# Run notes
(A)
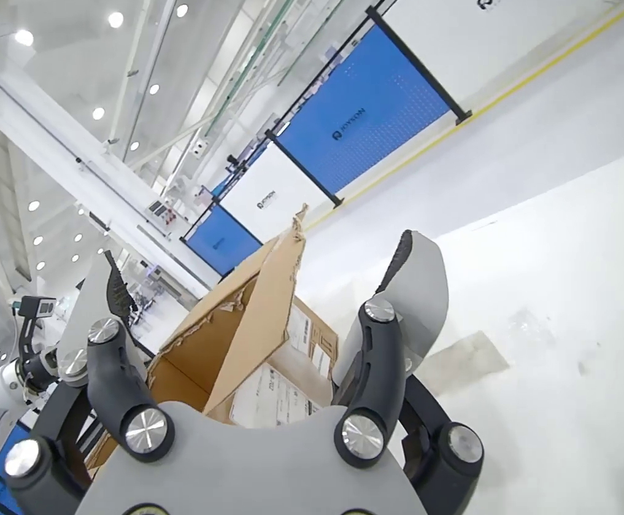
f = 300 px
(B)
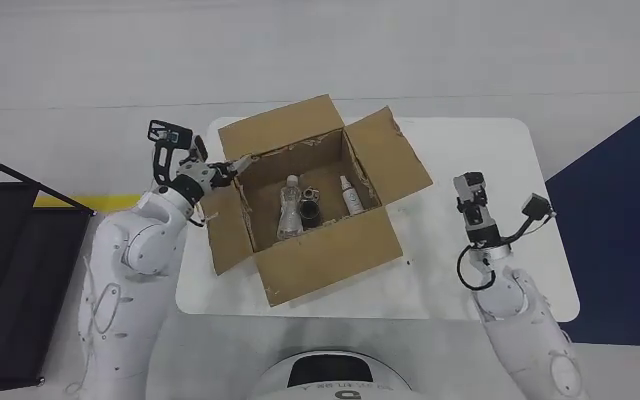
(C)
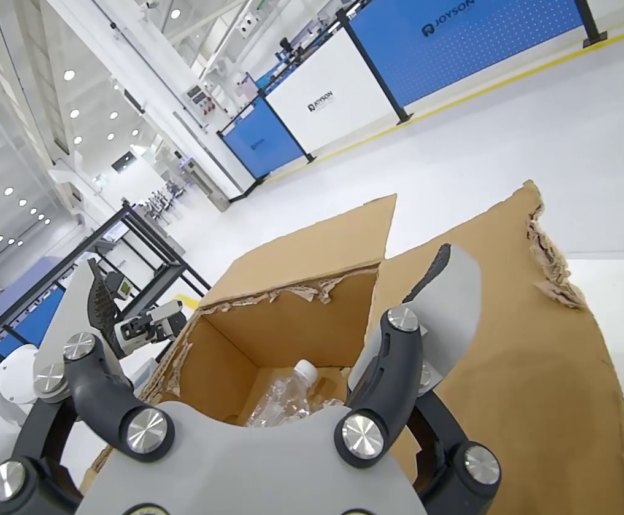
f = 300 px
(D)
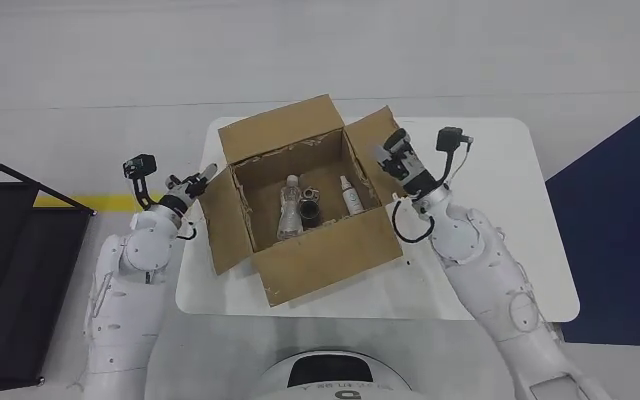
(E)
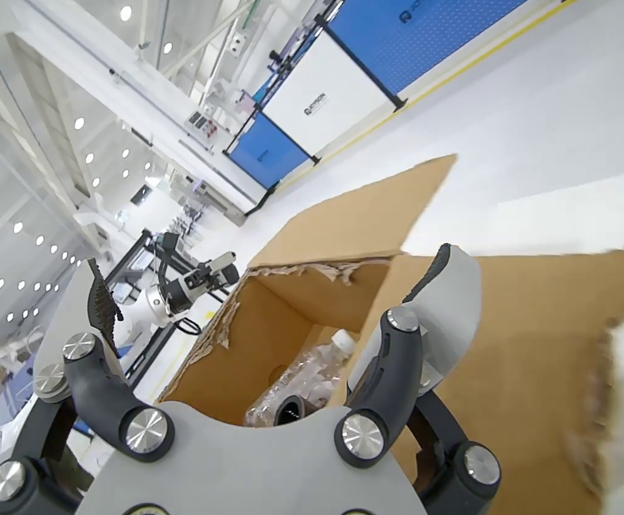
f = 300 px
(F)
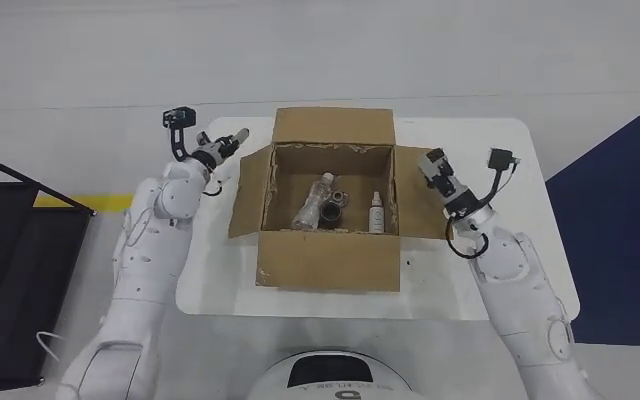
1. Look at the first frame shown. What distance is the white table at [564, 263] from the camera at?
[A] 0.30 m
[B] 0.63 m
A
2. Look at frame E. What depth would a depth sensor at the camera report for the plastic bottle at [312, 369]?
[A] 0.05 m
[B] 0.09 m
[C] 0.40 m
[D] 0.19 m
C
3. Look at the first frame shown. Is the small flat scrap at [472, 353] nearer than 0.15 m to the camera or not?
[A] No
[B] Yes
A
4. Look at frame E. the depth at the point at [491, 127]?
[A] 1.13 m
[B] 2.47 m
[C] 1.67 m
C
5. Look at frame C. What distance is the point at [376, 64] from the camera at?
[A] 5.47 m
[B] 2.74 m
B
